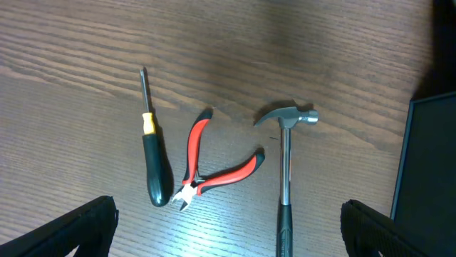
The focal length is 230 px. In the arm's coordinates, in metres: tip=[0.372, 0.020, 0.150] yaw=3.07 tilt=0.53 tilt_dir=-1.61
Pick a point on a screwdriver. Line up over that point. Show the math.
Screwdriver: pixel (159, 181)
Spot straight below the gripper: (230, 171)
Gap right in the image ~ -0.072 m
Gap up in the image ~ -0.011 m
Image right, in the arm's axes = (cos(yaw), sin(yaw)) = (cos(3.07), sin(3.07)) = (-0.997, 0.072)
Image up, in the arm's axes = (-sin(yaw), cos(yaw)) = (-0.072, -0.997)
Move = gap right * image right + gap up * image up = -0.072 * (-0.997, 0.072) + (-0.011) * (-0.072, -0.997) = (0.073, 0.006) m
Goal = tip + move = (0.372, 0.020) + (0.073, 0.006) = (0.445, 0.026) m
Length of the move = sqrt(0.073**2 + 0.006**2) = 0.073 m
Already lined up (within 0.02 m)? 0.073 >= 0.02, so no
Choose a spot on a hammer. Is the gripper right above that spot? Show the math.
Hammer: pixel (290, 116)
Spot straight below the gripper: (230, 171)
Gap right in the image ~ 0.063 m
Gap up in the image ~ 0.058 m
Image right, in the arm's axes = (cos(yaw), sin(yaw)) = (cos(3.07), sin(3.07)) = (-0.997, 0.072)
Image up, in the arm's axes = (-sin(yaw), cos(yaw)) = (-0.072, -0.997)
Move = gap right * image right + gap up * image up = 0.063 * (-0.997, 0.072) + 0.058 * (-0.072, -0.997) = (-0.067, -0.053) m
Goal = tip + move = (0.372, 0.020) + (-0.067, -0.053) = (0.305, -0.033) m
Length of the move = sqrt((-0.067)**2 + (-0.053)**2) = 0.085 m
Lined up (within 0.02 m)? 0.085 >= 0.02, so no
